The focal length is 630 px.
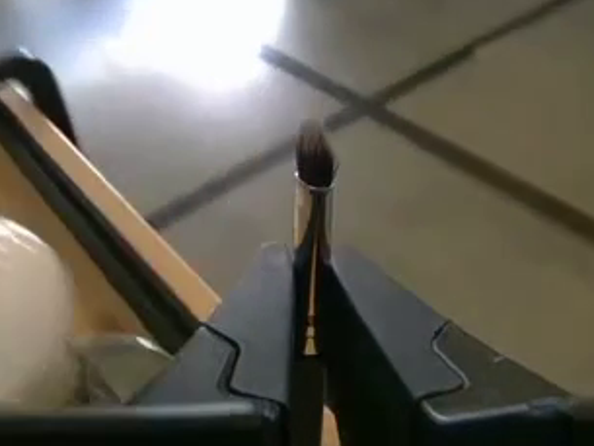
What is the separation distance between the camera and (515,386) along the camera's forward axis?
64 millimetres

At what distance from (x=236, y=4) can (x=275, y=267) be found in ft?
8.616

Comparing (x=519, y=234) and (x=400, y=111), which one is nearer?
(x=519, y=234)

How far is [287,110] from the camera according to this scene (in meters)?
1.982

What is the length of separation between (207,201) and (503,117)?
2.981 ft

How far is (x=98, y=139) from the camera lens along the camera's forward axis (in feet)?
6.330

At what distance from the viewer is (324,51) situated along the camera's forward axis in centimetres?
222.3

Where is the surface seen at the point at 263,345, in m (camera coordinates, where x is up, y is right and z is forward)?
(-0.013, -0.004, 0.070)

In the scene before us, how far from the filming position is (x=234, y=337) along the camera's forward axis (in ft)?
0.237

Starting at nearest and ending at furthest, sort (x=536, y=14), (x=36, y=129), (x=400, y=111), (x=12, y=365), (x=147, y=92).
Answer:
1. (x=12, y=365)
2. (x=36, y=129)
3. (x=400, y=111)
4. (x=147, y=92)
5. (x=536, y=14)

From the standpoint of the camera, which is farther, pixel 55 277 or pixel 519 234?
pixel 519 234

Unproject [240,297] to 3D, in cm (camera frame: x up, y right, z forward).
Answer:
(-0.9, -0.8, 8.3)

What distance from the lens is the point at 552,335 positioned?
1.350m

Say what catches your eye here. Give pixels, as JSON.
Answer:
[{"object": "brush", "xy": [314, 174]}]

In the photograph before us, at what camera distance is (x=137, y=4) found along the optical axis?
2.609 meters

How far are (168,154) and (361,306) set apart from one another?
1.824m

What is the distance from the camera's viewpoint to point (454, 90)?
2007mm

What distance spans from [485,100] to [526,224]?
0.543 m
